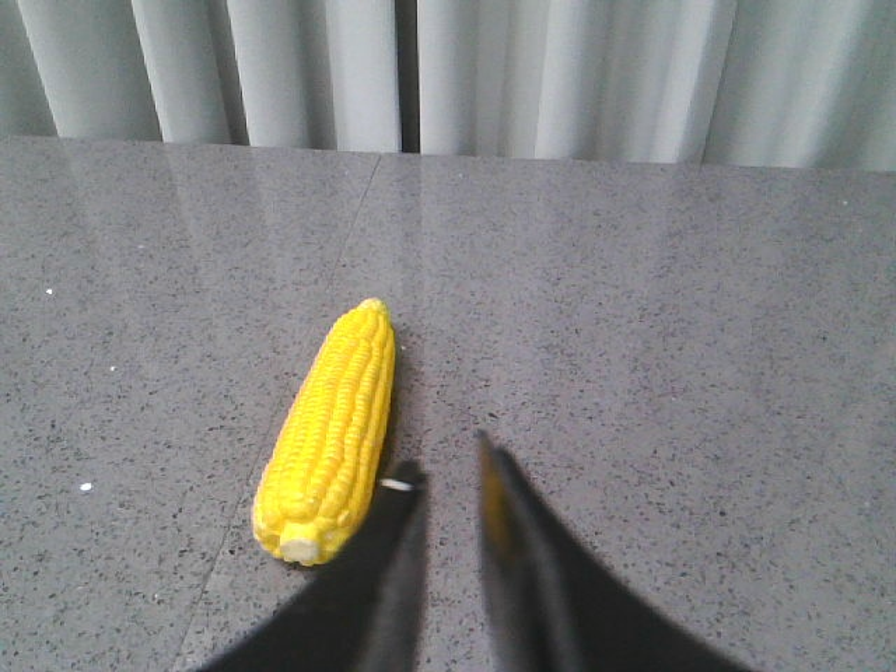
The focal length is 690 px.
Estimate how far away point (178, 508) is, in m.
0.34
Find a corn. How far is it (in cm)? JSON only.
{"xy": [315, 489], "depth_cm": 29.0}
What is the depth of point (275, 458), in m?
0.31
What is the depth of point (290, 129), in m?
0.70
